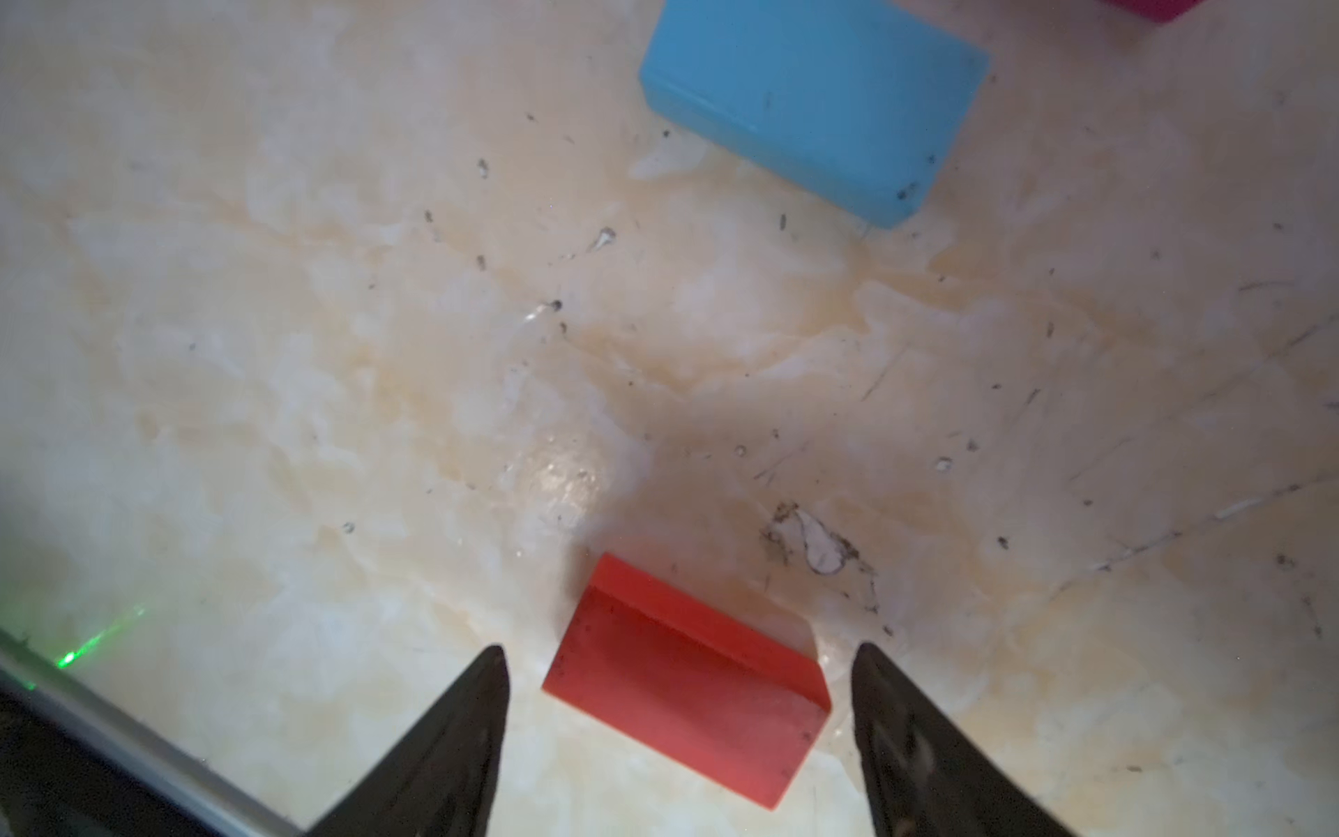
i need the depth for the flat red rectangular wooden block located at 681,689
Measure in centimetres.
From where the picture was taken, the flat red rectangular wooden block located at 681,689 is about 10.6 cm away.

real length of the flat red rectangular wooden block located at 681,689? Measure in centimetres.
The span of the flat red rectangular wooden block located at 681,689 along its longest direction is 6.0 cm.

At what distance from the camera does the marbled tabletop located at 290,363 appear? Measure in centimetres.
Along the camera's viewing axis, the marbled tabletop located at 290,363 is 11.8 cm out.

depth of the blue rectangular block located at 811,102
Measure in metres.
From where the picture was taken, the blue rectangular block located at 811,102 is about 0.085 m away.

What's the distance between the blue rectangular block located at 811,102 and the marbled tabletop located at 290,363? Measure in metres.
Between the blue rectangular block located at 811,102 and the marbled tabletop located at 290,363, the distance is 0.132 m.

